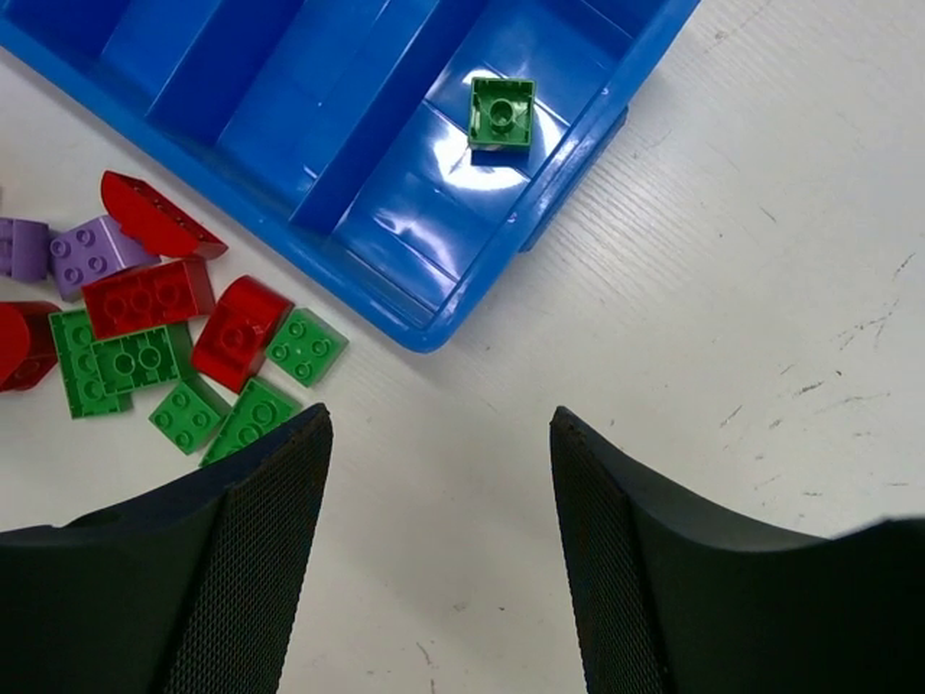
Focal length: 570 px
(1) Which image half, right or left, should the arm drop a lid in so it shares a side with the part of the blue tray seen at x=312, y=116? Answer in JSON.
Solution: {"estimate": "left"}
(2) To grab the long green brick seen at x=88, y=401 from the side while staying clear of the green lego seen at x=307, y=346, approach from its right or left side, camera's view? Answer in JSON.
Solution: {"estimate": "left"}
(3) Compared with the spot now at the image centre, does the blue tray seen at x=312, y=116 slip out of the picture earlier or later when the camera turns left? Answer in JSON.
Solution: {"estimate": "later"}
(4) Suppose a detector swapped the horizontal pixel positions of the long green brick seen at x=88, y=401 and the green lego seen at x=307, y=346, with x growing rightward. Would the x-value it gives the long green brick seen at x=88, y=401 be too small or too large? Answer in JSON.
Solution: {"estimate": "too large"}
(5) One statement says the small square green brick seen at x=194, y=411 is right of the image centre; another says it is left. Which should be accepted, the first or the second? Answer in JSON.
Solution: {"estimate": "the second"}
